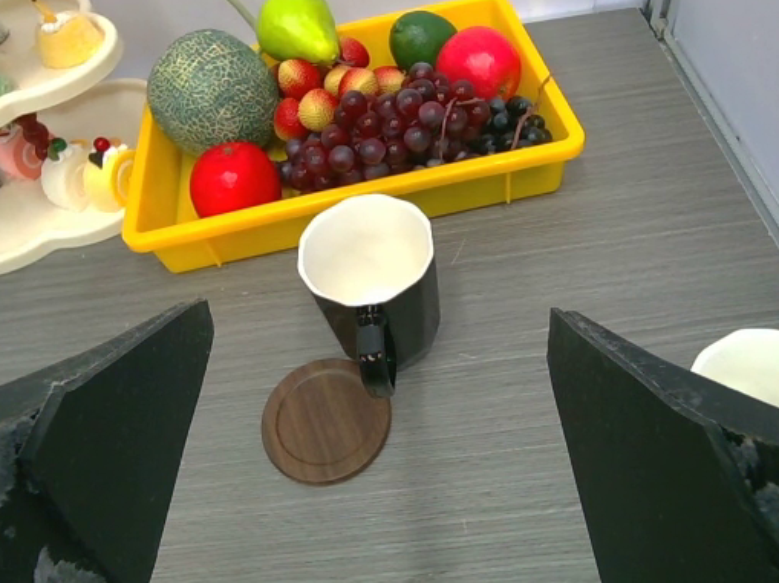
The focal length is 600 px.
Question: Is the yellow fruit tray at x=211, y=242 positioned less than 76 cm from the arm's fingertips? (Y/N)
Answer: Y

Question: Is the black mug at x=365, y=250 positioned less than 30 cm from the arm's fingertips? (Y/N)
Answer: Y

